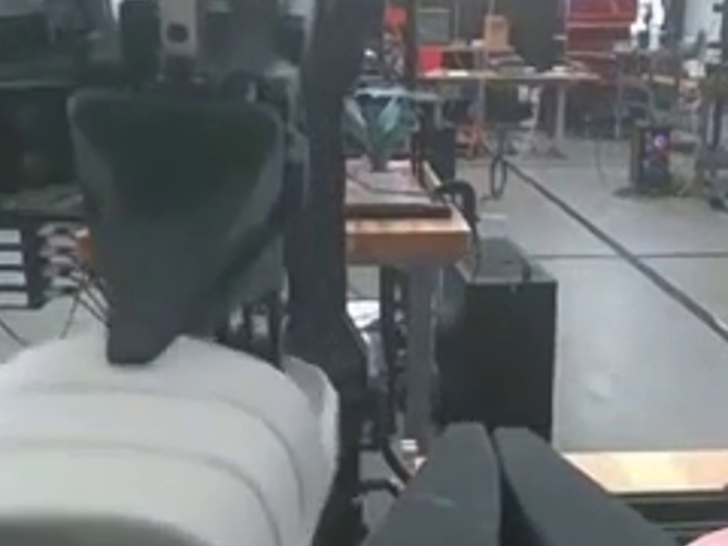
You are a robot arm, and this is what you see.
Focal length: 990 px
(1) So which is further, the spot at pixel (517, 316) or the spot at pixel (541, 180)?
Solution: The spot at pixel (541, 180)
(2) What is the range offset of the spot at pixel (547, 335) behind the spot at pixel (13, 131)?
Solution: 2.25 metres
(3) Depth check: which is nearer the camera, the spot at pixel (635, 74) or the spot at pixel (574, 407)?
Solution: The spot at pixel (574, 407)
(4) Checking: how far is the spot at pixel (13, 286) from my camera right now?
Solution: 2.04 metres
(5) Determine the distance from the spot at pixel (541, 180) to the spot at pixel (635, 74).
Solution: 0.76 metres
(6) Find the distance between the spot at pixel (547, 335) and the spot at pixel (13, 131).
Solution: 2.34 metres
